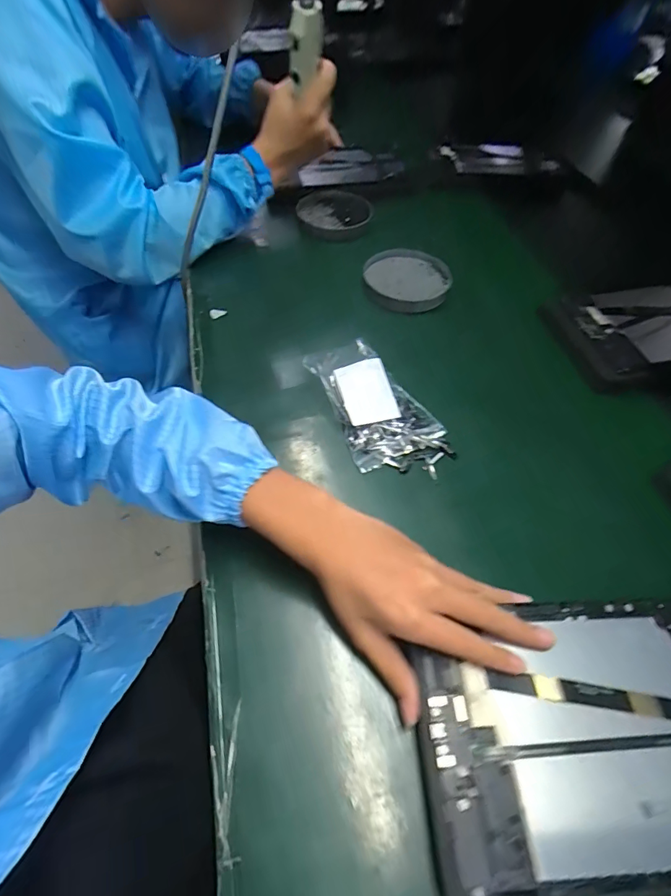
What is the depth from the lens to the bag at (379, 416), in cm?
44.3
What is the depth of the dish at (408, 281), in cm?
59.3
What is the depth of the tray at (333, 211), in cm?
70.3
